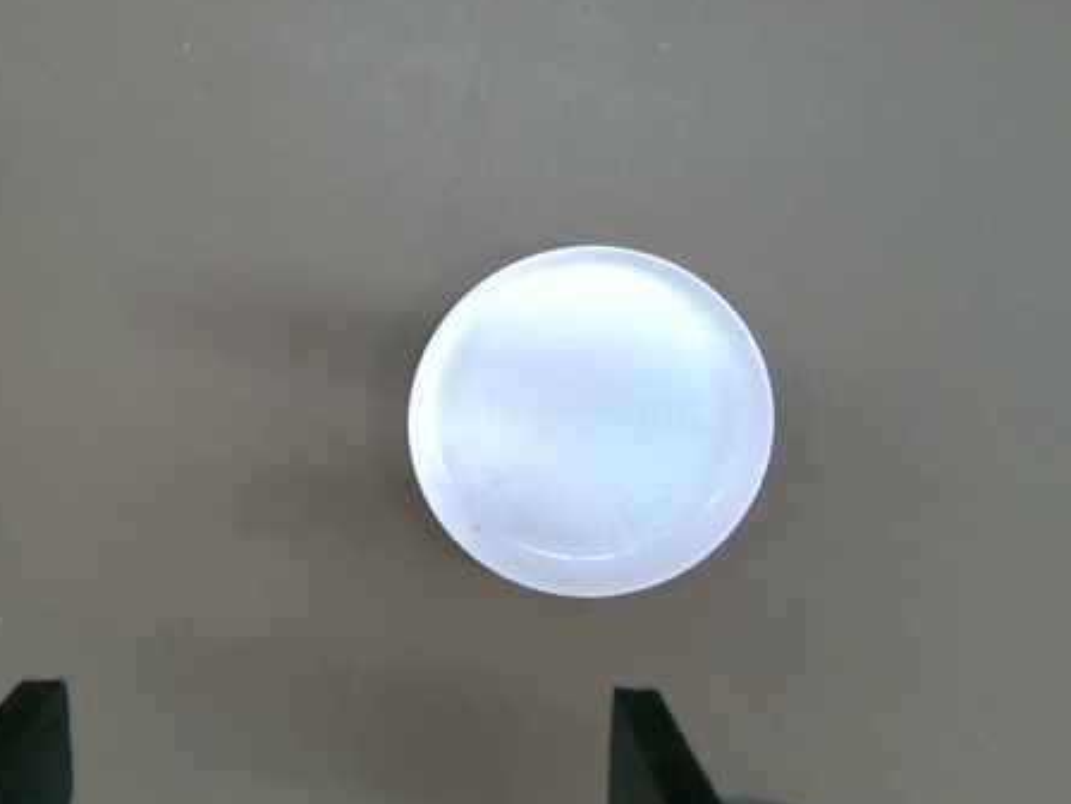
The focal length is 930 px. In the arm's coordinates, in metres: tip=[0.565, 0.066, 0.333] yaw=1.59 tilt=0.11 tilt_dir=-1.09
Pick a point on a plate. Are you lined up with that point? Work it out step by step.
Plate: pixel (591, 410)
Going straight down, the gripper lands at: (447, 381)
Offset right in the picture ≈ 0.075 m
Offset up in the picture ≈ -0.015 m
Picture right, in the arm's axes = (cos(yaw), sin(yaw)) = (cos(1.59), sin(1.59)) = (-0.019, 1.000)
Picture up, in the arm's axes = (-sin(yaw), cos(yaw)) = (-1.000, -0.019)
Move = offset right · picture right + offset up · picture up = 0.075 · (-0.019, 1.000) + (-0.015) · (-1.000, -0.019) = (0.014, 0.075) m
Goal = tip + move = (0.565, 0.066) + (0.014, 0.075) = (0.579, 0.141) m
Distance to move = √(0.014² + 0.075²) = 0.076 m
Lined up (within 0.02 m)? 0.076 ≥ 0.02, so no
